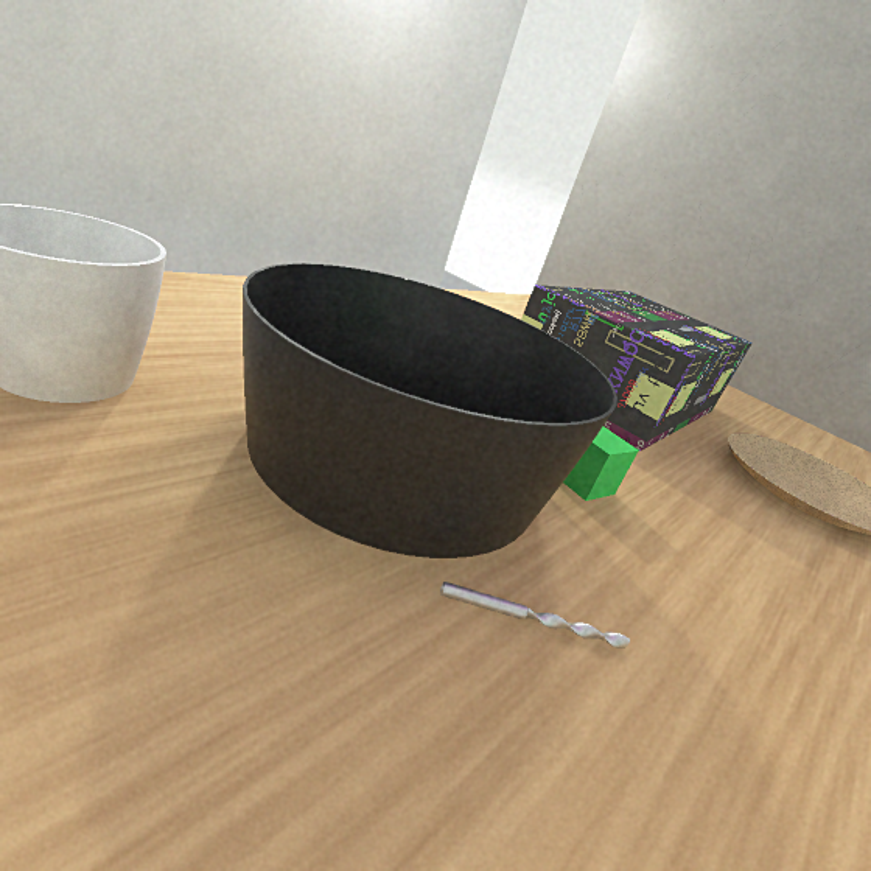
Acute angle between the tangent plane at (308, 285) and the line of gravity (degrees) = 7 deg
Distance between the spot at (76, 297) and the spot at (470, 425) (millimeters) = 172 millimetres
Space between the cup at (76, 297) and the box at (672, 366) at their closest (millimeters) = 284 millimetres
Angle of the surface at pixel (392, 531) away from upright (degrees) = 10 deg
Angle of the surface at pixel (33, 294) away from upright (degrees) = 6 deg
